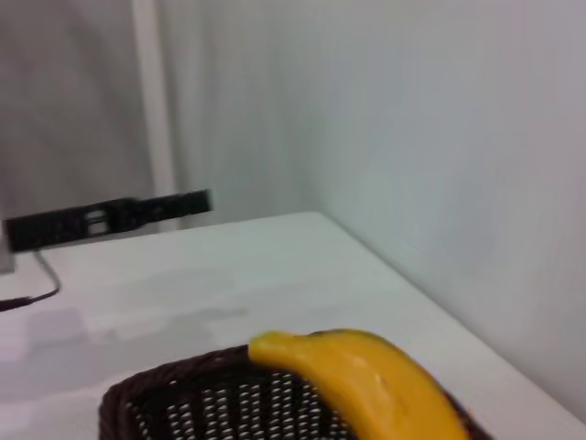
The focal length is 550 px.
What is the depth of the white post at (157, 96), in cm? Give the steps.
Actual size: about 6.0 cm
Opposite edges: (141, 98), (166, 95)
Size in pixels = sqrt((166 - 141)^2 + (98 - 95)^2) = 25 px
Distance from the camera = focal length * actual size / size in pixels = 550 * 6.0 / 25 = 132.0 cm
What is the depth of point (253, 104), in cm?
111.1
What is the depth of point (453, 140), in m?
0.604
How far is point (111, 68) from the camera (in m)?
1.268
